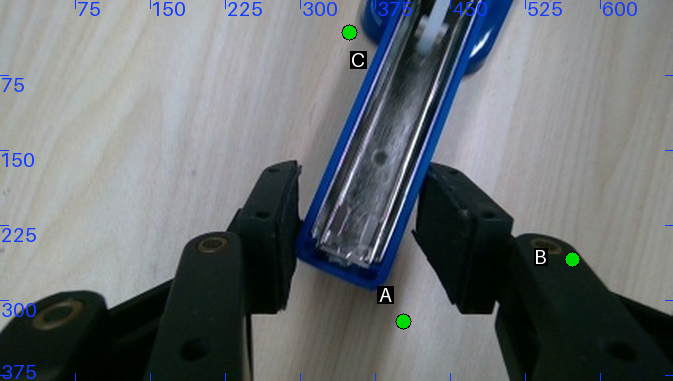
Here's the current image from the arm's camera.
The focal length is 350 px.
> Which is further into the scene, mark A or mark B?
Mark A.
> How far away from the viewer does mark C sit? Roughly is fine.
Around 0.13 m.
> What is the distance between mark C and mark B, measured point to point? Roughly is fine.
Around 0.11 m.
